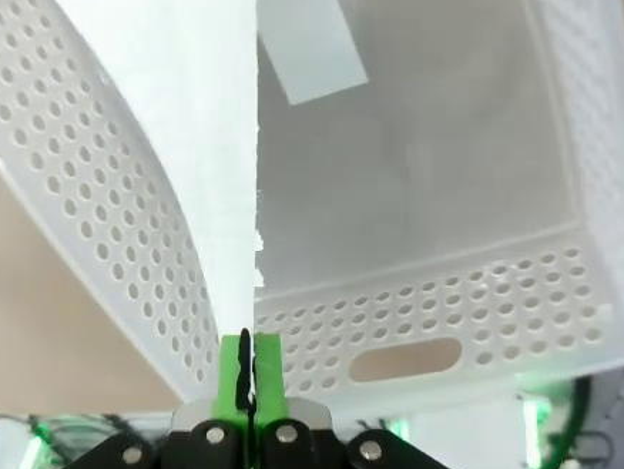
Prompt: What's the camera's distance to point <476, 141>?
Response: 21.6 cm

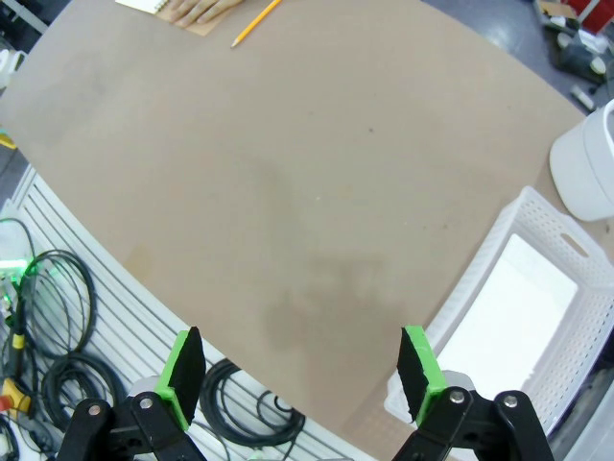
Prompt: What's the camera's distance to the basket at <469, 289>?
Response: 35.4 cm

